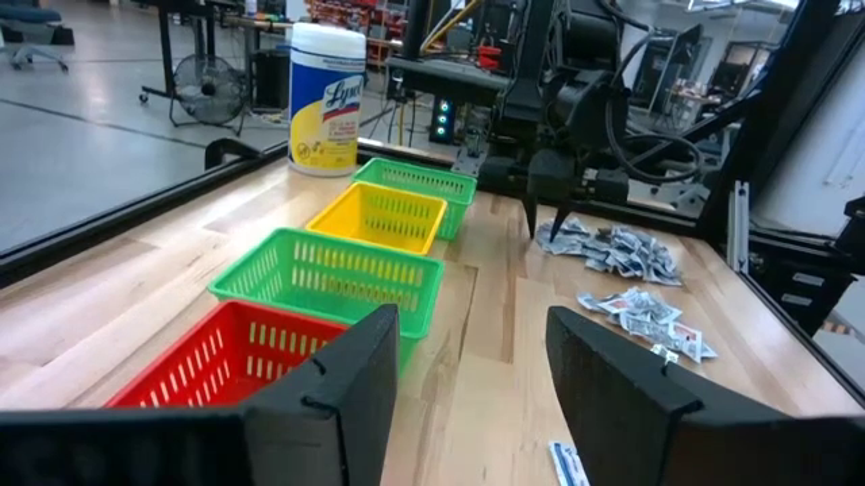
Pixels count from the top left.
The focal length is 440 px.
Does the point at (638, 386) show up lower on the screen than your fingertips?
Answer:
yes
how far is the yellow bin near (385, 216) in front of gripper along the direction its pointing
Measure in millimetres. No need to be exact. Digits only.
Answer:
384
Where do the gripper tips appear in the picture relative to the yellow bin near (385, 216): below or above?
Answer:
below
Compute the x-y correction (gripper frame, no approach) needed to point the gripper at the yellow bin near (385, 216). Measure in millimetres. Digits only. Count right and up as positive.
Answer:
[-69, -83]
